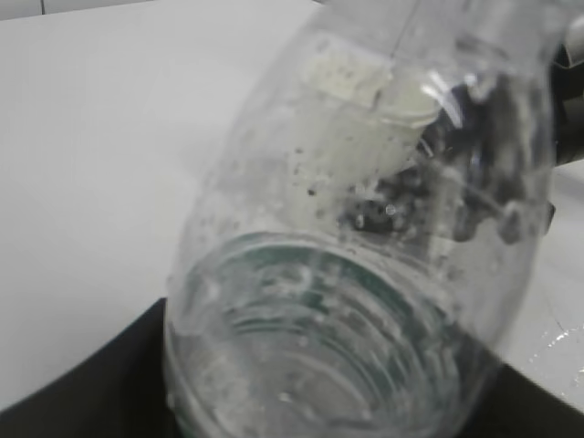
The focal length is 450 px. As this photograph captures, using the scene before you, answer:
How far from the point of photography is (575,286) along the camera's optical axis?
0.26 meters

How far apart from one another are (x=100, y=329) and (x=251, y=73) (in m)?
0.30

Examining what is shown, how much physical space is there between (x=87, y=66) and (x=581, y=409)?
1.246 feet

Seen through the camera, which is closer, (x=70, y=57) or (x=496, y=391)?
(x=496, y=391)

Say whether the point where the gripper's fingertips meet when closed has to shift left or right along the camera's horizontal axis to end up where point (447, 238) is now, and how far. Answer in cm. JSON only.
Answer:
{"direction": "right", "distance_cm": 9.0}

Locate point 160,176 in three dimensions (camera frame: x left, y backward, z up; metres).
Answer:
(0.076, -0.260, 0.016)

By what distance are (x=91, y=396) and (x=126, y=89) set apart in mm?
299

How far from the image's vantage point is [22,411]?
70mm

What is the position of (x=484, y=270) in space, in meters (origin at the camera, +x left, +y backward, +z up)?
(-0.110, -0.258, -0.038)

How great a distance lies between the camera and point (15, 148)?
0.25 metres

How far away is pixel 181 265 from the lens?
0.21 metres

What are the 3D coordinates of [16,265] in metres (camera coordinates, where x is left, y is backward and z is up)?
(0.115, -0.189, -0.025)

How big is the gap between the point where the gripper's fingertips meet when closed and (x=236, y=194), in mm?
152

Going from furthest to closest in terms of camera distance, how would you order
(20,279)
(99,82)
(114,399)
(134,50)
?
1. (134,50)
2. (99,82)
3. (20,279)
4. (114,399)

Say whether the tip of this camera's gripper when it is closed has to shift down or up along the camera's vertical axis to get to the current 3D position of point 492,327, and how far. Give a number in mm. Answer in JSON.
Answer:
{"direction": "down", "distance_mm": 26}

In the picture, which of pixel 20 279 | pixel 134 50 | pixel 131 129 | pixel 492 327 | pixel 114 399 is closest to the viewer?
pixel 114 399

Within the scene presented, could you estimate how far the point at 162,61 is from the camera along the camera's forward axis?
39.3cm

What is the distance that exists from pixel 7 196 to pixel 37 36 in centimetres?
22.1

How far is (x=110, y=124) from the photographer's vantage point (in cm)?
29.2

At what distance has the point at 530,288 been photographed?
253 mm

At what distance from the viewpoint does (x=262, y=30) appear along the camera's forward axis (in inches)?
20.97

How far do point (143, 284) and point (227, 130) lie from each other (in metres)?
0.15

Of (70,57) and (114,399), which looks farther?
(70,57)

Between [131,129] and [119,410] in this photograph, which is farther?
[131,129]

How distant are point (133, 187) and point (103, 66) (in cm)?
16.3

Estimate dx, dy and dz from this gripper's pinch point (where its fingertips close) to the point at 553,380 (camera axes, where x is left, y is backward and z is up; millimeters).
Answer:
(-115, -84, -44)

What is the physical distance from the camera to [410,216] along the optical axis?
27.1 centimetres
